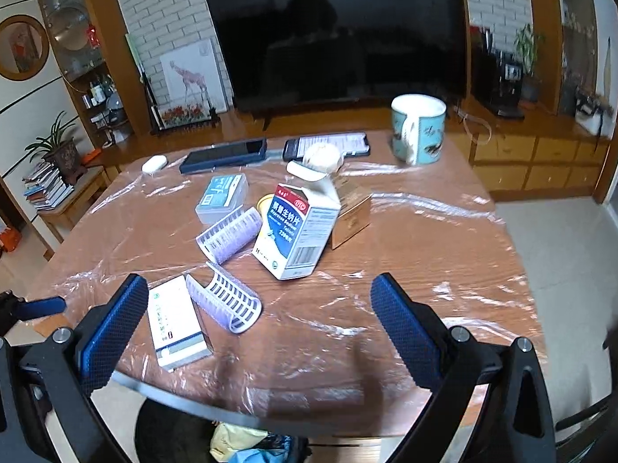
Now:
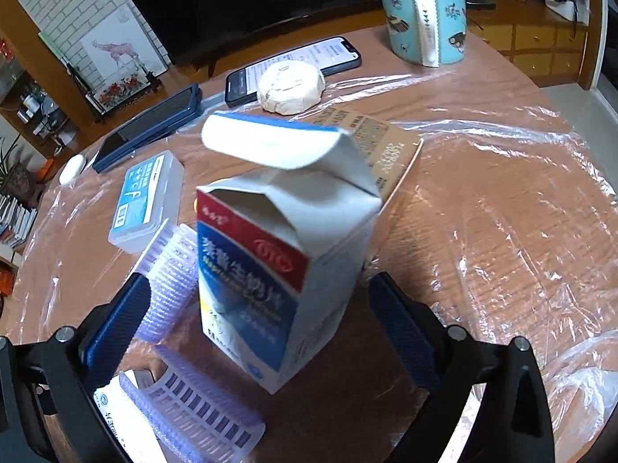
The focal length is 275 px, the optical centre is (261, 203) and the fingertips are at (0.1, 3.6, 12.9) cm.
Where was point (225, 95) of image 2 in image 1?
[283, 153]
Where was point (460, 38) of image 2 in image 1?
[433, 149]
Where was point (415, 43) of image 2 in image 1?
[403, 148]
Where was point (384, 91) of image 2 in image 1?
[375, 174]
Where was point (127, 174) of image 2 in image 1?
[213, 179]
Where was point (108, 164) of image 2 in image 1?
[193, 170]
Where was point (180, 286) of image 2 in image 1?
[240, 238]
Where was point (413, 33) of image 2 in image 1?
[403, 142]
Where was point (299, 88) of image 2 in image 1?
[326, 161]
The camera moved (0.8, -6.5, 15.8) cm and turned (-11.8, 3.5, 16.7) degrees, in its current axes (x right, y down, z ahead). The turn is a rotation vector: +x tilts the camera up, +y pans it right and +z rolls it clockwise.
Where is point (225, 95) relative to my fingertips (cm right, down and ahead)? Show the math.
Same point in image 1: (283, 153)
Lens distortion: too large to triangulate
Depth by eye ≈ 27.4 cm
Right of the camera ≈ -3.7 cm
Down from the camera ≈ -11.5 cm
From the fingertips = (right, down, depth) − fingertips = (-3.7, -11.5, 27.4) − (0.1, 3.6, 12.9) = (-3.8, -15.1, 14.5) cm
Between the fingers? no
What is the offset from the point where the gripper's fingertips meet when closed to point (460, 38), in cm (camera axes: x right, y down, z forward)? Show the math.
Same point in image 1: (433, 149)
Lens distortion: too large to triangulate
Depth by eye ≈ 16.4 cm
Right of the camera ≈ 18.1 cm
Down from the camera ≈ -15.0 cm
From the fingertips = (right, down, depth) − fingertips = (18.1, -15.0, 16.4) − (0.1, 3.6, 12.9) = (18.0, -18.6, 3.5) cm
Between the fingers? no
